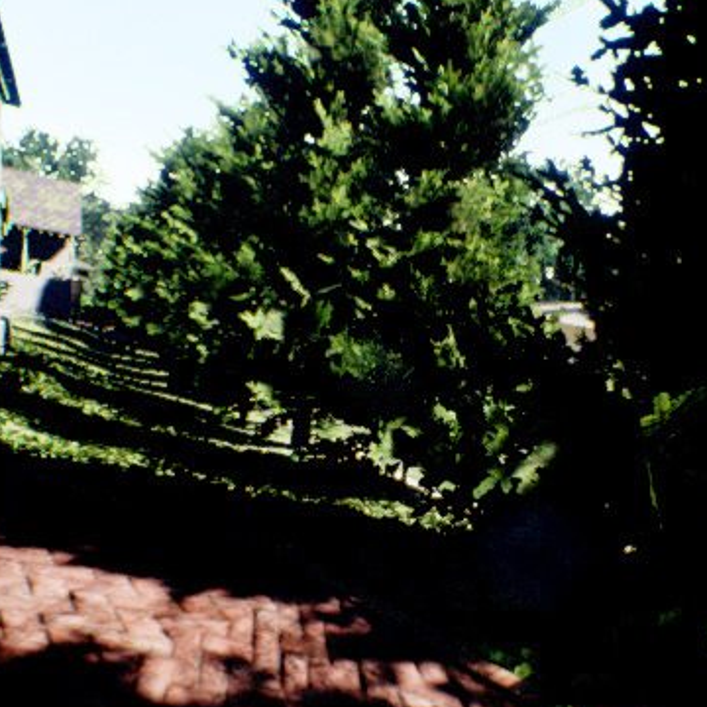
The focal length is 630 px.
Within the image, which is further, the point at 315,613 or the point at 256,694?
the point at 315,613

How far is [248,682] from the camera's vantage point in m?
3.42

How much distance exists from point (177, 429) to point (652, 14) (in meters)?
12.3

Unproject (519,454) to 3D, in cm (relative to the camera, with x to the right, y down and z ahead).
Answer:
(116, 71, 420)

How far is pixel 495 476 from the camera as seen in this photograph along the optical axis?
405 cm

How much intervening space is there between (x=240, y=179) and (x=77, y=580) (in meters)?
16.2

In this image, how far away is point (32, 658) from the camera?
136 inches

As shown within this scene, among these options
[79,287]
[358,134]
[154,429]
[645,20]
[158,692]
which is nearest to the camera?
[158,692]

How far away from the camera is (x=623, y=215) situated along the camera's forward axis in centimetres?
481

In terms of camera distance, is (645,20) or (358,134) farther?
(358,134)

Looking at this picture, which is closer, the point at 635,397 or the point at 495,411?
the point at 495,411

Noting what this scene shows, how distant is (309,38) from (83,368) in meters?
18.9

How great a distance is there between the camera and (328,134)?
47.0ft

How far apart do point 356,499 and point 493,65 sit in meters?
6.22

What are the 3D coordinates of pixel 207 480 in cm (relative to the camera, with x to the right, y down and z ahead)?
(-155, 141, 696)

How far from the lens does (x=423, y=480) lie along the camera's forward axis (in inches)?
208

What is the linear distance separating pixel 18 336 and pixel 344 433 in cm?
2086

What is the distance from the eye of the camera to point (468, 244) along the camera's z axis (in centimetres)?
848

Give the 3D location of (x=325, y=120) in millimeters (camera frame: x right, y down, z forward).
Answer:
(-447, -4529, 13749)

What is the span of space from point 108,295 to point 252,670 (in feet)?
224

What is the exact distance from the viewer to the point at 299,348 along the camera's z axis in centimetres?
1352

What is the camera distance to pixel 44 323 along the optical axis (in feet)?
139

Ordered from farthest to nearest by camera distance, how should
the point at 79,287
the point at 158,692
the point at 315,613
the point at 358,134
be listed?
1. the point at 79,287
2. the point at 358,134
3. the point at 315,613
4. the point at 158,692
